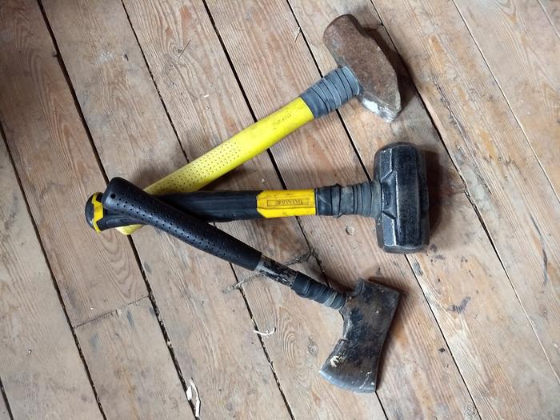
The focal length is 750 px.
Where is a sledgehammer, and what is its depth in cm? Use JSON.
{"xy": [362, 200], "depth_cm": 84.0}
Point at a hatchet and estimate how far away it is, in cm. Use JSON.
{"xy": [353, 305], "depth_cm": 86.7}
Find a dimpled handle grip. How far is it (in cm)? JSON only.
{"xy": [177, 224], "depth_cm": 81.8}
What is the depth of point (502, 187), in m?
0.901
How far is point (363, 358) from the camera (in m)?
0.867
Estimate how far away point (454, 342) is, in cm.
88.9
